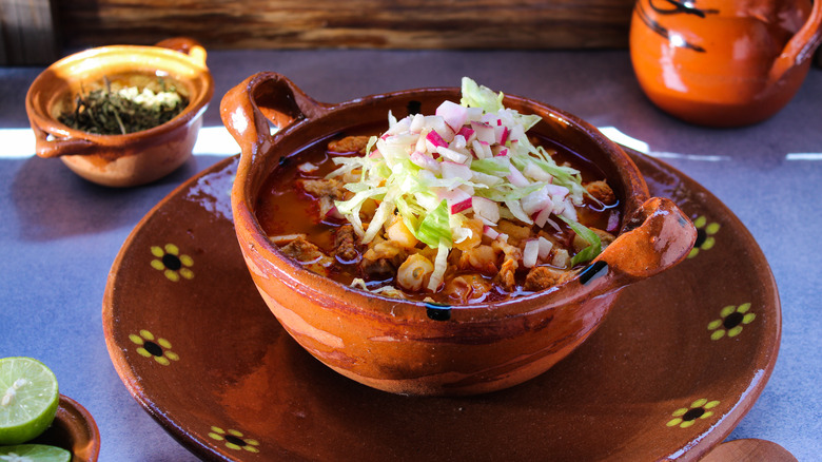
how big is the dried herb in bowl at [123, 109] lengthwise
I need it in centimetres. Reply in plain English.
I'd put the dried herb in bowl at [123, 109] at 7 cm.
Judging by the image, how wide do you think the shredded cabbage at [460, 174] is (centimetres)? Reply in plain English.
Somewhere near 10 cm.
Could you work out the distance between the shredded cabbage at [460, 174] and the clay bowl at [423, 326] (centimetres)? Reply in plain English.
It's about 8 cm.
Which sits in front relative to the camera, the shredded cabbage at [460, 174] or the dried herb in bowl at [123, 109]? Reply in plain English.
The shredded cabbage is the nearer one.
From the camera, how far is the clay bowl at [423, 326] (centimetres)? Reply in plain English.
40 cm or so.
